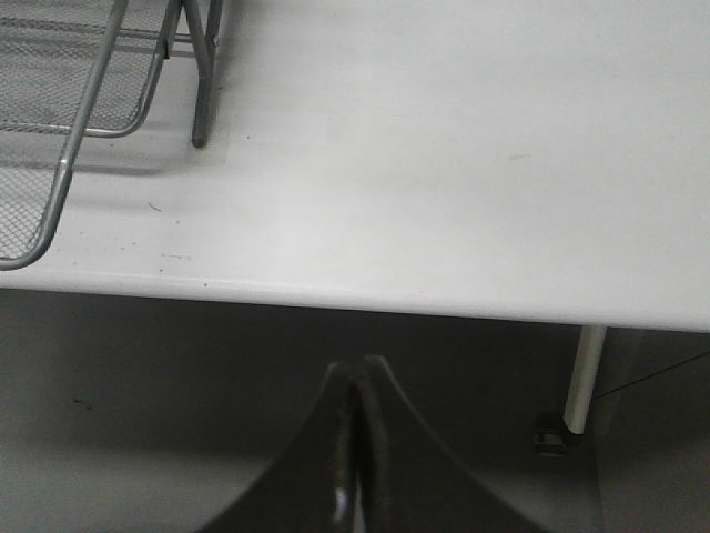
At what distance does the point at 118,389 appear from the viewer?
3.437ft

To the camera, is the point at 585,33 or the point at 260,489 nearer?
the point at 260,489

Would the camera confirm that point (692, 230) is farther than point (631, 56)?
No

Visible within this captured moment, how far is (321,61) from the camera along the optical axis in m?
0.45

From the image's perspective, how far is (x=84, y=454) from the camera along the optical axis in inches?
39.65

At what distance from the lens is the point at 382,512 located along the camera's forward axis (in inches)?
2.46

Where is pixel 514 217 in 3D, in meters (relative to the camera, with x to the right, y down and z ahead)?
(0.118, -0.026, 0.396)

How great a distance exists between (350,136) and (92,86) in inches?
7.43

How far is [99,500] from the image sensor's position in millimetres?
978

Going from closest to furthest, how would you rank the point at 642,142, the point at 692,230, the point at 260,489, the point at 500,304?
the point at 260,489, the point at 500,304, the point at 692,230, the point at 642,142

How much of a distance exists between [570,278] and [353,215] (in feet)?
0.52

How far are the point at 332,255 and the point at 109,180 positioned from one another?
6.76 inches

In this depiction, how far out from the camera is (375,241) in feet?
1.26

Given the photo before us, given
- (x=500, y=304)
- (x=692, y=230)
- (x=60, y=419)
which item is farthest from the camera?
(x=60, y=419)

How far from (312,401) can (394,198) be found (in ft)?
2.38

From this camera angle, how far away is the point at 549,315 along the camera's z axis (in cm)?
37.1

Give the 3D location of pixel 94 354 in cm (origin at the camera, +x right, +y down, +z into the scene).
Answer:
(-49.9, 19.7, 107.1)

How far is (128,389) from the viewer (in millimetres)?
1047

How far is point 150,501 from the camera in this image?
977 mm

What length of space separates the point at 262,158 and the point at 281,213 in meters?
0.05

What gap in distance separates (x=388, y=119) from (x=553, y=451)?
822 mm

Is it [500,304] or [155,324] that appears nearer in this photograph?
[500,304]

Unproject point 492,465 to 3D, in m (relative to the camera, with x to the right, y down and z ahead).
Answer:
(0.257, 0.388, 1.006)
